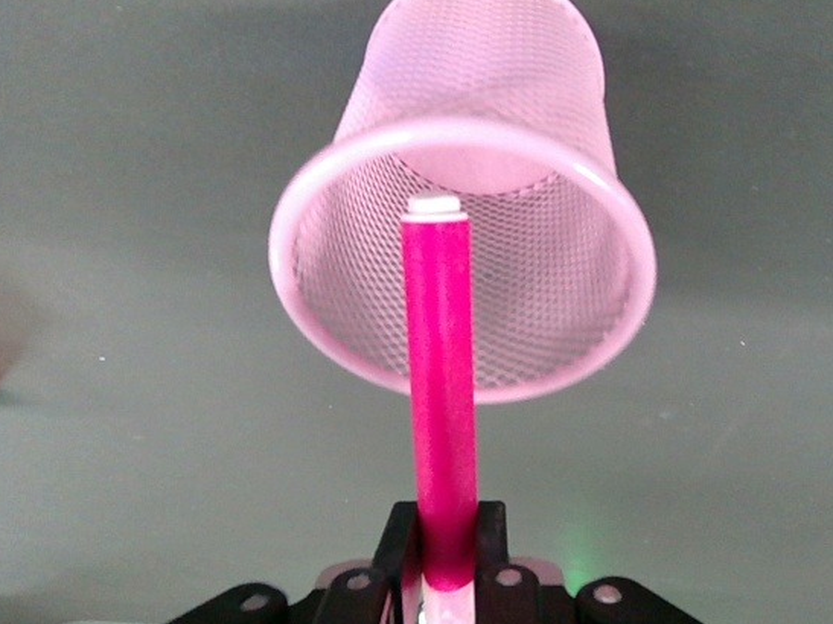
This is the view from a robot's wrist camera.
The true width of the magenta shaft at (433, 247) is 0.014 m.
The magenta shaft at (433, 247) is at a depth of 0.117 m.
